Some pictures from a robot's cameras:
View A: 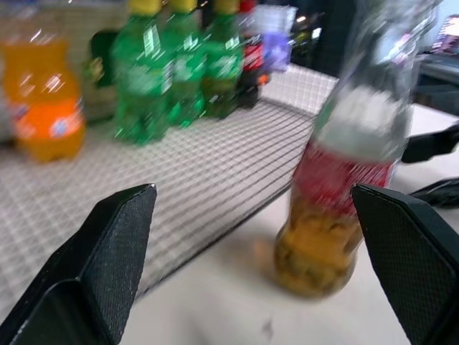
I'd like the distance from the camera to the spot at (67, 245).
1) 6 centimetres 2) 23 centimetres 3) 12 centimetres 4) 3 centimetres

1

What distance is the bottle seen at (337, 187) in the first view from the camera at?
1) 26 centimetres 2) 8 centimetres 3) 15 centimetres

3

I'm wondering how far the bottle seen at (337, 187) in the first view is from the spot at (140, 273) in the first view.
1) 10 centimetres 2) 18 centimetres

1

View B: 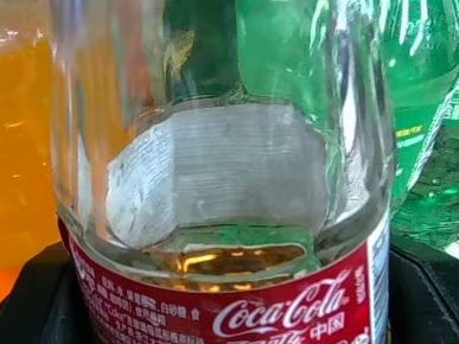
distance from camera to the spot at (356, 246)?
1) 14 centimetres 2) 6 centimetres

2

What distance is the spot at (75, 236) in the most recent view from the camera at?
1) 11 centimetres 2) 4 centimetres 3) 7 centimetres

3

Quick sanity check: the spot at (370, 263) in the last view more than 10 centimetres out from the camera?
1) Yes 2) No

2

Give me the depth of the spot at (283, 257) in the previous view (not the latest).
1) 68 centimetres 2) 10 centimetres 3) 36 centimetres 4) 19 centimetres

4

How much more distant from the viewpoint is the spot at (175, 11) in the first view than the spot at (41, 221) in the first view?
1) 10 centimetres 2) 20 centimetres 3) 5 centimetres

1

